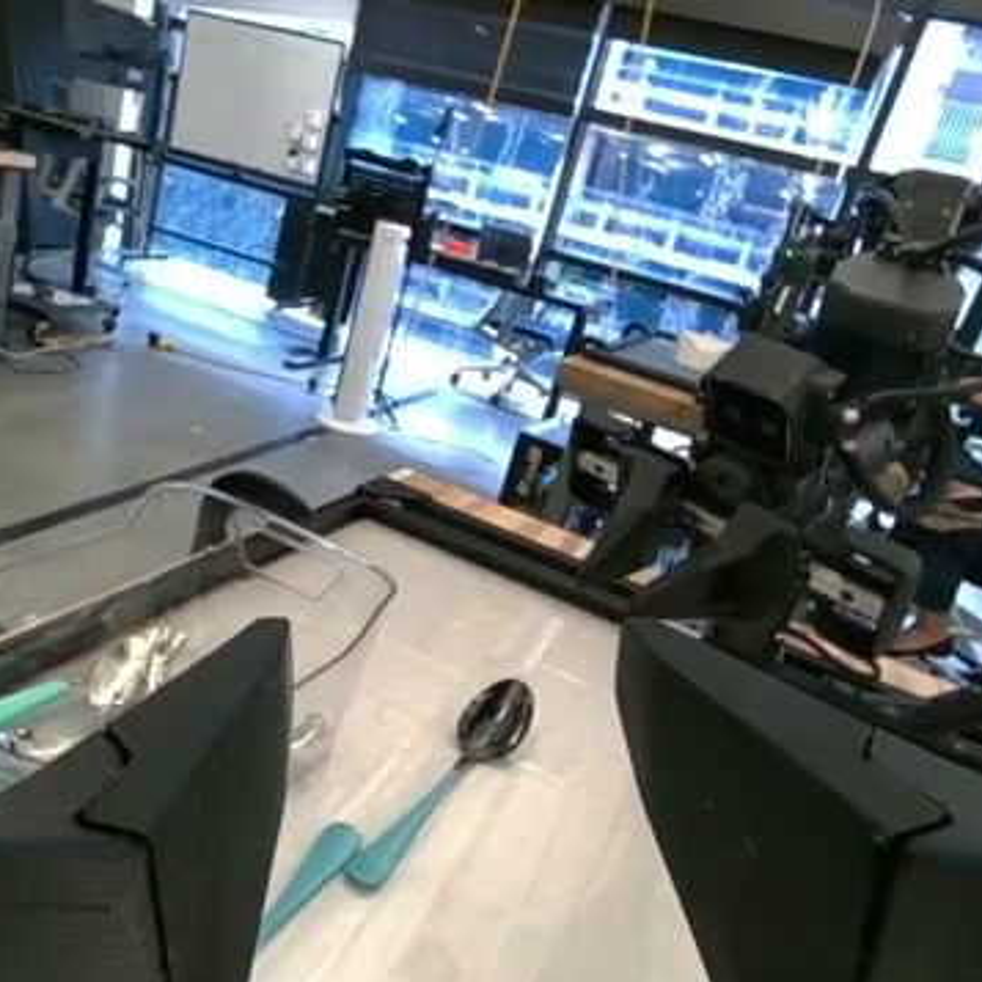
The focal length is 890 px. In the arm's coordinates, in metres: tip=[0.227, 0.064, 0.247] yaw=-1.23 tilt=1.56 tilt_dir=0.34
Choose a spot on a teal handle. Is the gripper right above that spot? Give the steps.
Teal handle: at (375, 865)
Going straight down, the gripper lands: below the image
Error right in the image ≈ 0.057 m
Error up in the image ≈ 0.251 m
Image right, in the arm's axes = (cos(yaw), sin(yaw)) = (cos(-1.23), sin(-1.23)) = (0.334, -0.942)
Image up, in the arm's axes = (-sin(yaw), cos(yaw)) = (0.942, 0.334)
Move = error right · image right + error up · image up = 0.057 · (0.334, -0.942) + 0.251 · (0.942, 0.334) = (0.255, 0.030) m
Goal = tip + move = (0.227, 0.064) + (0.255, 0.030) = (0.482, 0.094) m
Distance to move = √(0.255² + 0.030²) = 0.257 m
Lined up (within 0.02 m)? 0.257 ≥ 0.02, so no
